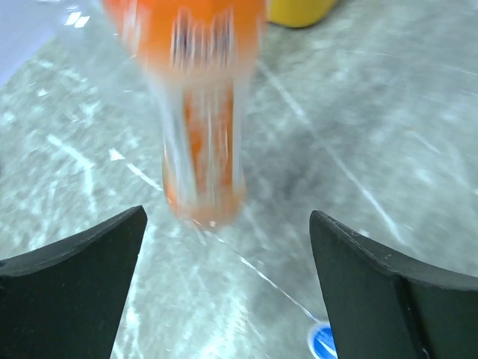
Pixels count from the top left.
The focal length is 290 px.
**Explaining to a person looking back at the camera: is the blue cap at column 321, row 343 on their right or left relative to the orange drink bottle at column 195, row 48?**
Left

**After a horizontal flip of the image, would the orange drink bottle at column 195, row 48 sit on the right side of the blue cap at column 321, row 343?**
Yes

